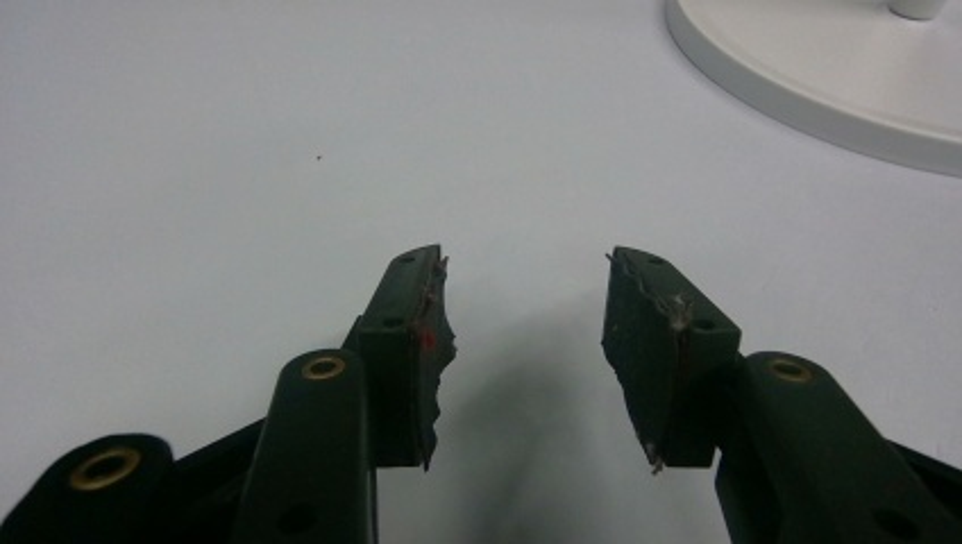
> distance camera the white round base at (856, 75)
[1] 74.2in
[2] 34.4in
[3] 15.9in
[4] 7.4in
[4] 7.4in
